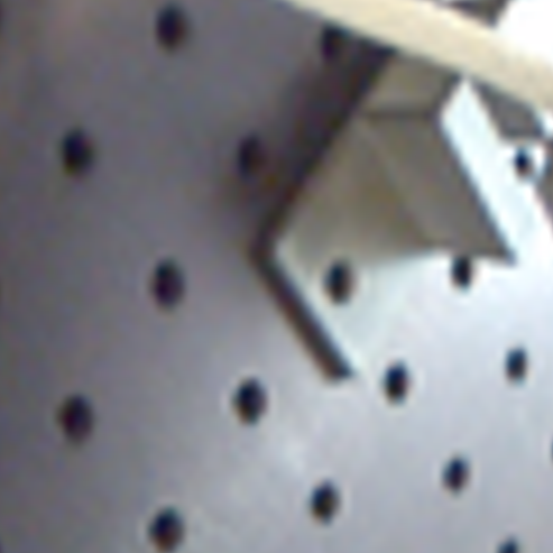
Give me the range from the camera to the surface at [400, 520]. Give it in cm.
Approximately 20.5 cm
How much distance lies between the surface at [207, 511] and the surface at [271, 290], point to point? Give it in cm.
Approximately 3.4 cm
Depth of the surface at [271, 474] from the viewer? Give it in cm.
Approximately 18.8 cm
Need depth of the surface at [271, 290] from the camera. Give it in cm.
Approximately 18.5 cm
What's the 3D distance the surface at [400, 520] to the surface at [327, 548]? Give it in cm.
Approximately 1.9 cm
